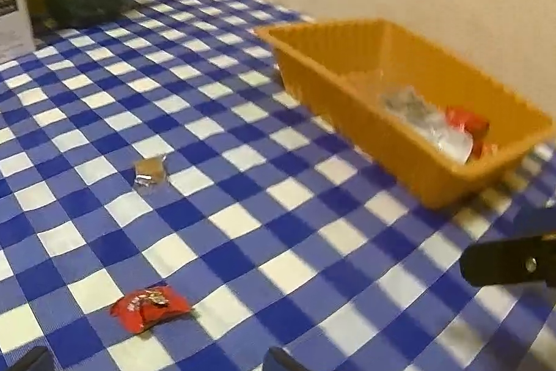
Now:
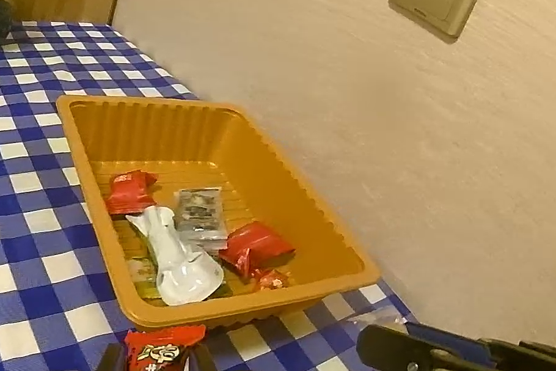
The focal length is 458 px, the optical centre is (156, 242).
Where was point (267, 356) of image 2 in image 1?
[509, 211]
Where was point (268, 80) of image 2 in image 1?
out of view
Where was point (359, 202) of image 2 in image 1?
[508, 80]
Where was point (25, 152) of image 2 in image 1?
[227, 90]
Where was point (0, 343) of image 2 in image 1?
[332, 242]
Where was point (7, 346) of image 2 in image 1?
[339, 243]
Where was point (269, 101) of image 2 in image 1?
[402, 11]
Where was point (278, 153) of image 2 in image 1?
[442, 48]
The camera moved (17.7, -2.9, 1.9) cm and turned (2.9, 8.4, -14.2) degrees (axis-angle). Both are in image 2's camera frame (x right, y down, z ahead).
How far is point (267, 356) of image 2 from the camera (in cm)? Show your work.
Match in image 1: (509, 211)
Lens distortion: too large to triangulate
Estimated depth ≈ 33.6 cm
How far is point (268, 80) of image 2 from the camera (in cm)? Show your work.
Match in image 1: out of view, so can't triangulate
Estimated depth ≈ 52.5 cm
